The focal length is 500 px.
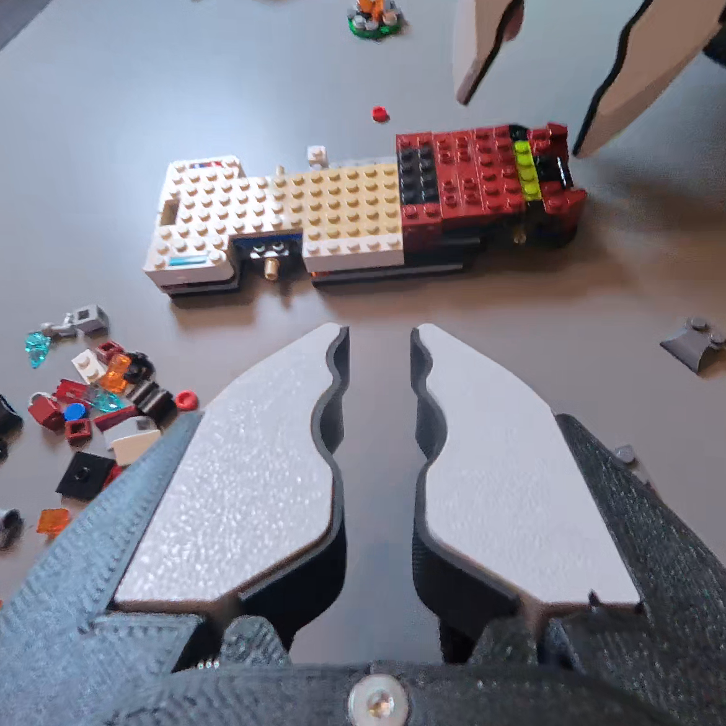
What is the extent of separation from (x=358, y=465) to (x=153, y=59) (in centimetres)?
29.2

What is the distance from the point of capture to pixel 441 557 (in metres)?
0.07

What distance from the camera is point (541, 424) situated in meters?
0.09

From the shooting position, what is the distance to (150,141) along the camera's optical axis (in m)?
0.28

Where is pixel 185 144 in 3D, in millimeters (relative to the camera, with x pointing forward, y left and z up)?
(273, 94, 117)

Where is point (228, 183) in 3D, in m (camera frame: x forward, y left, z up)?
(0.224, 0.059, 0.079)

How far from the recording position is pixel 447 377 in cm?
10.4

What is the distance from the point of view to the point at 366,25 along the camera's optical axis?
292 millimetres

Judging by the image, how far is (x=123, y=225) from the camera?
251mm

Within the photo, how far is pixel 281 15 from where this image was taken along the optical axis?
0.32 metres

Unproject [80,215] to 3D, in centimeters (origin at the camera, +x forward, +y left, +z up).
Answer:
(25.8, 14.1, 7.4)

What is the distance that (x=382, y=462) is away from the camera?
0.583ft

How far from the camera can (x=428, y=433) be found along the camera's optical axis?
0.10 metres
